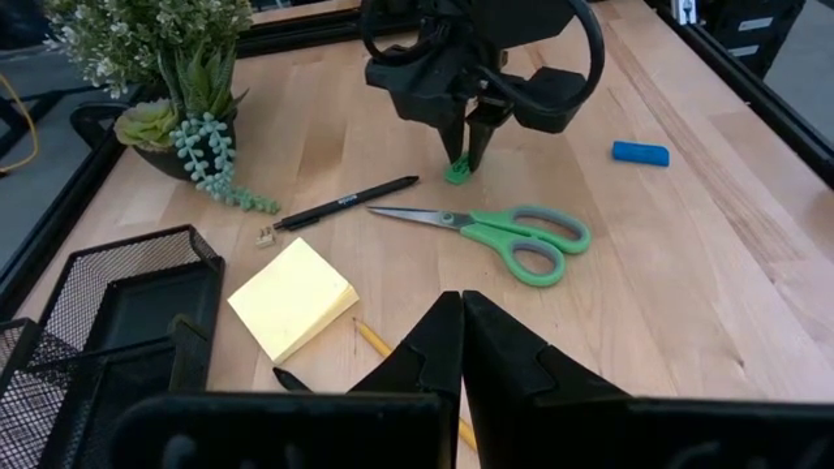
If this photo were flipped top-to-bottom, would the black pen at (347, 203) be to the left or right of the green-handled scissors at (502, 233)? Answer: left
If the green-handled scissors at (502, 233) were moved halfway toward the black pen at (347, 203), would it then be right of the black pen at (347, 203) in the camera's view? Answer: yes
